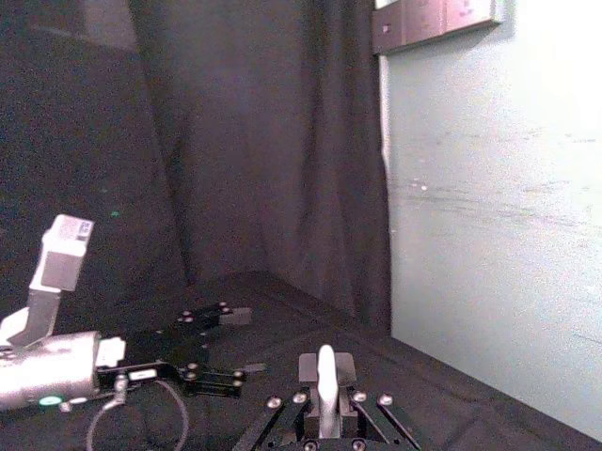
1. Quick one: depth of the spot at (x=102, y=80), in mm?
656 mm
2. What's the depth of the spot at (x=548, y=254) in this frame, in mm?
640 mm
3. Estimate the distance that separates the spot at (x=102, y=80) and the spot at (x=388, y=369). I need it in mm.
673 mm
